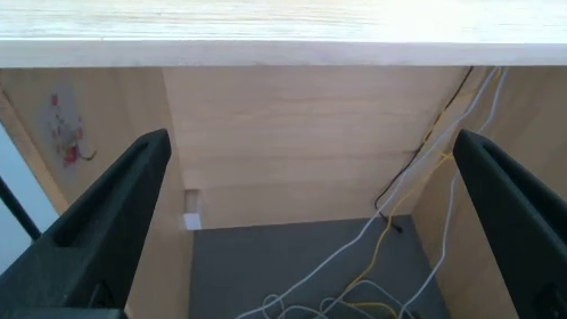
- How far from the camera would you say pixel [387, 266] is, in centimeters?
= 115.6
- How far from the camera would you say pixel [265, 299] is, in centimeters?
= 106.7
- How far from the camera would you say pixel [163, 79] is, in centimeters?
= 77.6
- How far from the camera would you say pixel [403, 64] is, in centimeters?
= 24.8
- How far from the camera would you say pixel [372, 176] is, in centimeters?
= 110.5
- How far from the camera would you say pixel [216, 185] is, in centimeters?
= 104.6
